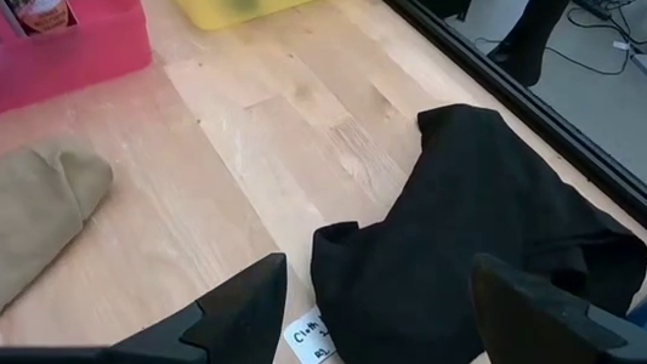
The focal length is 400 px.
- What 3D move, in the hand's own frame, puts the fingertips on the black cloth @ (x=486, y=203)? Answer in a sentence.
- You'd move 0.107 m to the right, 0.060 m down and 0.207 m forward.
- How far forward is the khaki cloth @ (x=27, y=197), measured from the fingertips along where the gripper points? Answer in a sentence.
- Counting only the direction the gripper points, the khaki cloth @ (x=27, y=197) is ahead of the jaw tips by 0.176 m.
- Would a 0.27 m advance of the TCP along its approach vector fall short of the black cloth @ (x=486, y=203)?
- no
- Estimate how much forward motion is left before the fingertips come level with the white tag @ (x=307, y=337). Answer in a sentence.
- The forward offset of the white tag @ (x=307, y=337) from the gripper's fingertips along the approach axis is 0.139 m.
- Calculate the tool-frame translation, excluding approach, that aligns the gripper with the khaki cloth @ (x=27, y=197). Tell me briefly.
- You'd move 0.245 m to the left and 0.044 m down.
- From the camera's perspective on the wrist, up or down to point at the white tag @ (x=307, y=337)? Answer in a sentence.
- In image space, the end effector points at the white tag @ (x=307, y=337) after moving down.
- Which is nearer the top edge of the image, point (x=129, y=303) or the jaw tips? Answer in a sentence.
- The jaw tips are closer to the top edge than point (x=129, y=303).
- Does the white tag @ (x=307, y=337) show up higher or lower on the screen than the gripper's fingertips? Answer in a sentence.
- The white tag @ (x=307, y=337) is lower in the picture.
